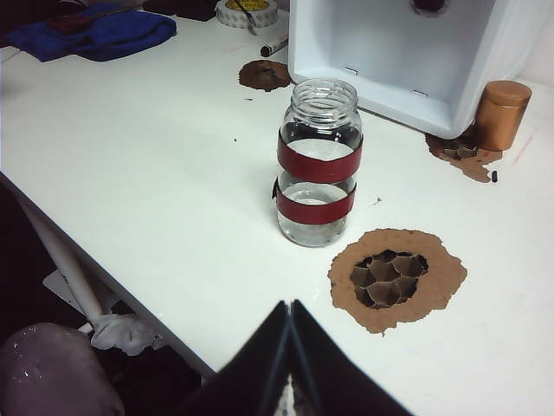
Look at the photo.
Operator: I need the width of the copper cylinder. No need to be exact.
Robot: 0.05 m
